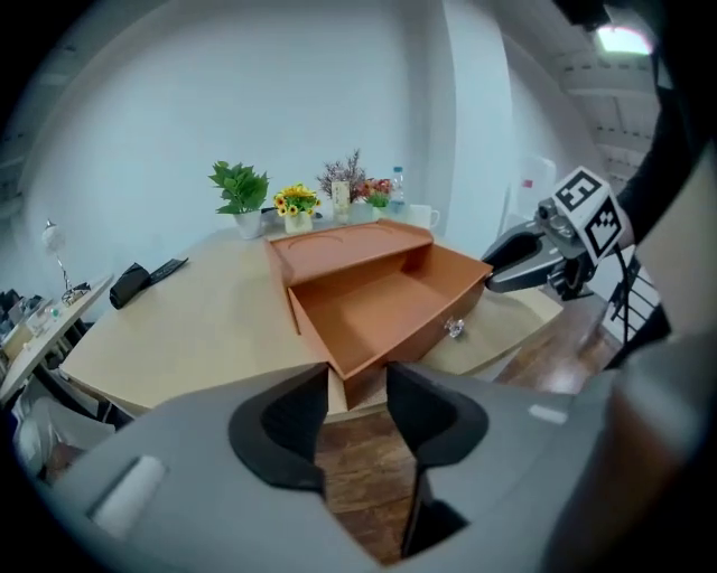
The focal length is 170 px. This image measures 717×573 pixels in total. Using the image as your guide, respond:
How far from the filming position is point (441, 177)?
0.94 metres

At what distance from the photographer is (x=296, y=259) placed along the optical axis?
8.26 inches

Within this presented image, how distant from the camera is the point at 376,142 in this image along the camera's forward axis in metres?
0.87

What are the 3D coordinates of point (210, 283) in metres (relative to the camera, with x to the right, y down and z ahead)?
(-0.335, -0.003, 0.307)

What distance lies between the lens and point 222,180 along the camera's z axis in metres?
0.44

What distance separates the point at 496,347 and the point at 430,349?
95 mm

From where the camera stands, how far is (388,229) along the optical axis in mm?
307

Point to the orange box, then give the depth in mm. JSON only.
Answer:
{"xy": [381, 297], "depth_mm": 248}

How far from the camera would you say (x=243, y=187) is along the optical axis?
48.6cm

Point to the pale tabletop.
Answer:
[202,323]

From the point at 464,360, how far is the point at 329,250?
22.3 cm

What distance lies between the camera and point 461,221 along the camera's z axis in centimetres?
91.3

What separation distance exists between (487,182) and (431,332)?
994 mm

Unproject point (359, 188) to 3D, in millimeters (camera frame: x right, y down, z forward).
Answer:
(-1, -370, 594)

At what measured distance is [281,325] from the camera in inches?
8.64

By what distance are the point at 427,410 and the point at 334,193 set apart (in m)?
0.63

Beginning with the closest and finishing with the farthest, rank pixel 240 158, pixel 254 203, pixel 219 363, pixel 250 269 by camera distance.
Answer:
pixel 219 363, pixel 250 269, pixel 254 203, pixel 240 158

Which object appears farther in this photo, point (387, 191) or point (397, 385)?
point (387, 191)

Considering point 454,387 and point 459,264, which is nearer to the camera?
point 454,387
